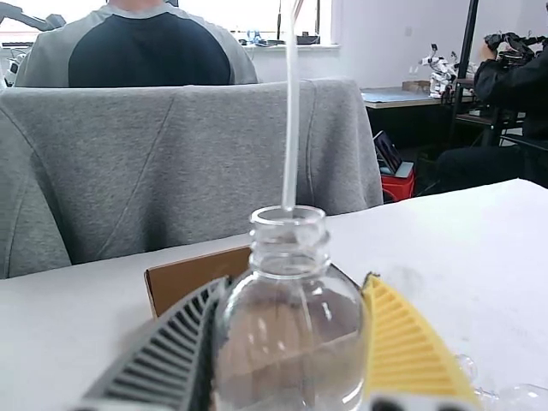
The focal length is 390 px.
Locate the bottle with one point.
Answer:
(287, 329)

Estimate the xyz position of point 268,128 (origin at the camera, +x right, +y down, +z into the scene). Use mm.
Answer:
(3, -97, 506)

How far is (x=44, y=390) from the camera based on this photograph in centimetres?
27.6

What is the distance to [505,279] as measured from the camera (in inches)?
15.30

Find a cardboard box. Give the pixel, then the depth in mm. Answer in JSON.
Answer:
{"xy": [193, 276], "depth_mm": 345}

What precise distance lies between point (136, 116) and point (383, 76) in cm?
267.6

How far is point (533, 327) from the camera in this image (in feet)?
1.06

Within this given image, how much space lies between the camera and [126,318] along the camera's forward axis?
0.34 m

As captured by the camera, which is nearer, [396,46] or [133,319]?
[133,319]

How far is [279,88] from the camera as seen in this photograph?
503 mm

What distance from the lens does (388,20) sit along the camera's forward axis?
2645 mm

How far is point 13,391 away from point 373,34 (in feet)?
9.49

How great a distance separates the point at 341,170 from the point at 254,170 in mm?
144

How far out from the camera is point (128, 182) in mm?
441

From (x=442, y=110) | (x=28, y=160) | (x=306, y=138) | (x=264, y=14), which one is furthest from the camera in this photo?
(x=264, y=14)

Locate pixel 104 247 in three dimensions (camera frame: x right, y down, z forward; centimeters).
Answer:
(-19.3, 5.5, 46.8)

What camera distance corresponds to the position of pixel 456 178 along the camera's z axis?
134.1cm

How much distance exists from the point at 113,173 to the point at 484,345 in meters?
0.39

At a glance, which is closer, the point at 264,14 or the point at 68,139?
the point at 68,139
